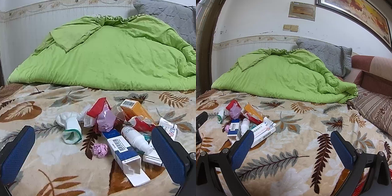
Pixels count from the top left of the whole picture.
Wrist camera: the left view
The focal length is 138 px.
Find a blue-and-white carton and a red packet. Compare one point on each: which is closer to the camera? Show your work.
Blue-and-white carton: at (122, 150), depth ≈ 22.8 cm
Red packet: at (98, 108), depth ≈ 29.3 cm
Depths: 22.8 < 29.3
Closer to the camera: blue-and-white carton
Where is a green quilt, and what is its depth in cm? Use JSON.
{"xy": [116, 59], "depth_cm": 68.2}
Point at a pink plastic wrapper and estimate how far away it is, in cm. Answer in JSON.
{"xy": [105, 119], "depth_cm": 28.6}
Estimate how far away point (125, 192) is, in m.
0.170
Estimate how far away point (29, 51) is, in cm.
103.6
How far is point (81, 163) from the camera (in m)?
0.237
